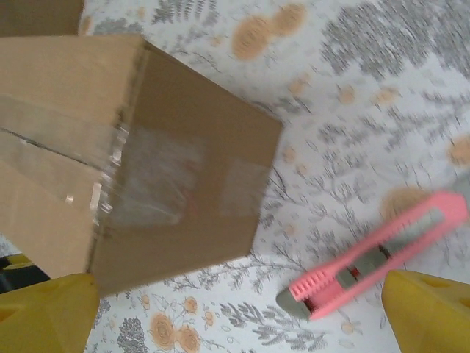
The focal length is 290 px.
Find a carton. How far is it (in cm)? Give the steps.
Location: (134, 163)
Edge pixels: (141, 37), (141, 284)
Apparent span = 284 - 37 = 247 px
Actual span ~ 13.1 cm
Distance = focal length * actual span / apparent span = 290 * 13.1 / 247 = 15.4 cm
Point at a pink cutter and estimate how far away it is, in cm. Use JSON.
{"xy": [328, 286], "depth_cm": 22.6}
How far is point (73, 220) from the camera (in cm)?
14.6
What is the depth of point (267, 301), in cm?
26.6
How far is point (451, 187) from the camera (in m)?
0.197
